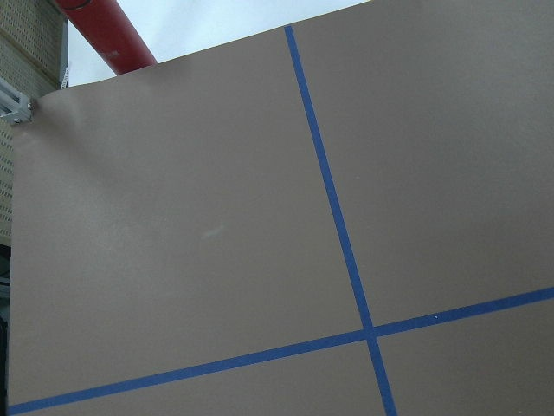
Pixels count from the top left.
the surface at [77, 126] depth estimate: 0.535 meters
the surface at [228, 354] distance from viewpoint: 0.412 meters
closest to lens, the surface at [159, 61] or the surface at [545, 28]: The surface at [545, 28]
the surface at [361, 396] depth value: 0.380 meters
farther from viewpoint the surface at [19, 257] vs the surface at [468, 360]: The surface at [19, 257]
distance from the surface at [159, 61] to the surface at [361, 396]: 0.567 meters
